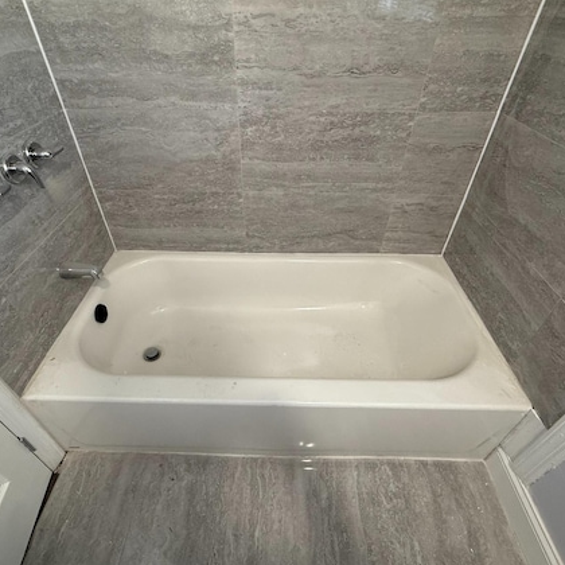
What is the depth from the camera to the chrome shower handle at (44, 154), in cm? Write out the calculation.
Opposite edges: (23, 146), (61, 153)
Actual size parallel to the image plane ≈ 10.7 cm
Size in the image = √((61 - 23)² + (153 - 146)²) = 39 px
Focal length ≈ 330 px
Depth = focal length × actual size / size in the image = 330 × 10.7 / 39 = 90.5 cm
